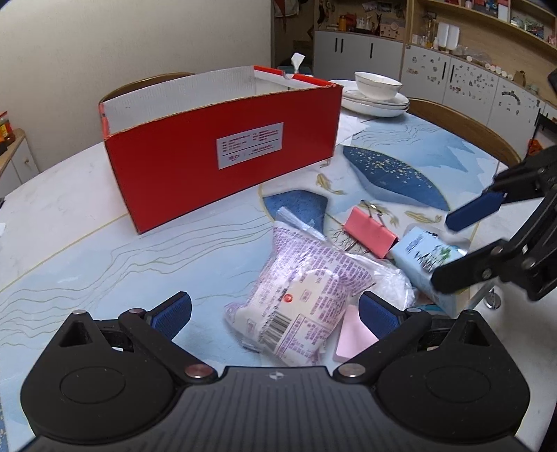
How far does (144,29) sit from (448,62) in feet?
6.569

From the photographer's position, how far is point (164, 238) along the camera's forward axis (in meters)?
0.242

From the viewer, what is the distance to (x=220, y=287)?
20.3cm

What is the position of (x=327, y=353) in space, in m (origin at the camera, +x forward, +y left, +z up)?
(0.162, -0.036, -0.083)

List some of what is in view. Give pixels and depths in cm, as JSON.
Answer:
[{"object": "open box", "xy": [222, 156], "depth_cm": 25.2}, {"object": "snack packet", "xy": [296, 296], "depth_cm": 14.2}, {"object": "table", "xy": [70, 216], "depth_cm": 27.0}]

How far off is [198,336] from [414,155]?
16.53 inches

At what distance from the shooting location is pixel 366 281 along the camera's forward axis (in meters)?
0.150

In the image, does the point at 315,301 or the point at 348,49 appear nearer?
the point at 315,301

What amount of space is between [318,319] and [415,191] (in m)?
0.256

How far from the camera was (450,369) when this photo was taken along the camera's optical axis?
49 mm

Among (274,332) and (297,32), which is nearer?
(274,332)

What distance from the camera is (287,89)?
1.208 feet

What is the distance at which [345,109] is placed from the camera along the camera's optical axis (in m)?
0.542

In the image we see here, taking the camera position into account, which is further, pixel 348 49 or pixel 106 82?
pixel 348 49

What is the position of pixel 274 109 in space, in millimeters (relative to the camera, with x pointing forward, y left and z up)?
(250, 1, 128)

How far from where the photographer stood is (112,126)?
321 millimetres

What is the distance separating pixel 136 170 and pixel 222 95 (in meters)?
0.280

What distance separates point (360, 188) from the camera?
30.6cm
